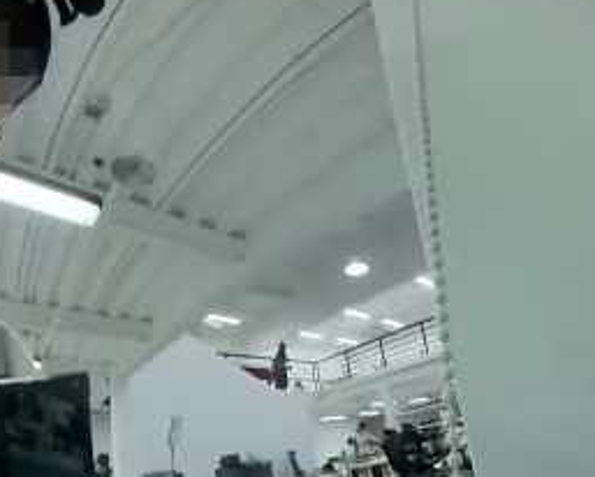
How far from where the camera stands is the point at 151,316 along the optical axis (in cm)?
353.6

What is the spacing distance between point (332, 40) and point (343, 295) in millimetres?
3131

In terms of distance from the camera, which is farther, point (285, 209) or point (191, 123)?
point (285, 209)

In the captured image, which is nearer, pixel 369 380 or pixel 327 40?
pixel 327 40

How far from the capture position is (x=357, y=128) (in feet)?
6.09

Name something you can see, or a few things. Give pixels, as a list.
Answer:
- white bead chain [441, 306]

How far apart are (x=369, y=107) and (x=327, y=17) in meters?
0.49

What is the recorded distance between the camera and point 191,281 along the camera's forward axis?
299.0 centimetres

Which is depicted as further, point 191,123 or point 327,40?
point 191,123

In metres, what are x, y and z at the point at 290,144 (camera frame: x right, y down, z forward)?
(-0.049, -0.485, 1.960)

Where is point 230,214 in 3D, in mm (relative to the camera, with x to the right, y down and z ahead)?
(-423, -155, 2423)

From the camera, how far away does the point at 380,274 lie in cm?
395.1

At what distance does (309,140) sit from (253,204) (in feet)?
2.00

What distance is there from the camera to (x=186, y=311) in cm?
301.8

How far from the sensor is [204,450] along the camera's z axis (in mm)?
4258

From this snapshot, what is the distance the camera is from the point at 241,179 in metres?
2.17

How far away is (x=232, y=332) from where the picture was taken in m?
4.93

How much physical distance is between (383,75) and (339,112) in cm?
28.4
